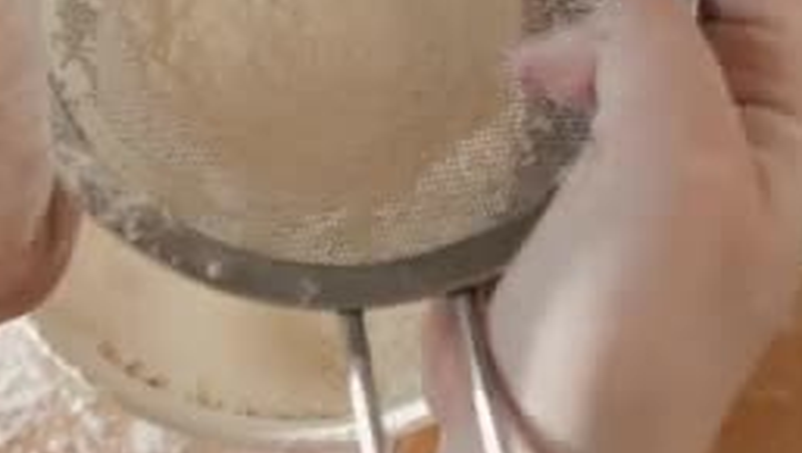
lens-to-white ceramic bowl @ (220, 354) distance	26.0 inches
